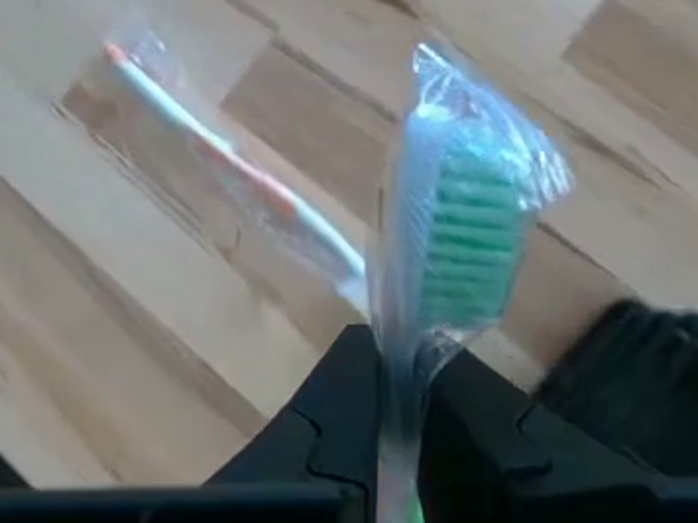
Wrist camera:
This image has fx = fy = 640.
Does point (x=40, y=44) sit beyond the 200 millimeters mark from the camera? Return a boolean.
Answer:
True
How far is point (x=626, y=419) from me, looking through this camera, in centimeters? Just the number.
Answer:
23.2
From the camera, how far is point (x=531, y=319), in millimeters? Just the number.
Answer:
249
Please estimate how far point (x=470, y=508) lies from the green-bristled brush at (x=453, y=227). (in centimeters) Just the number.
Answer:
3.6
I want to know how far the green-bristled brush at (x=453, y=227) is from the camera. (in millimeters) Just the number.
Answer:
86
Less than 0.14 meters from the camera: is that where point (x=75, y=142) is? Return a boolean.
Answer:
False
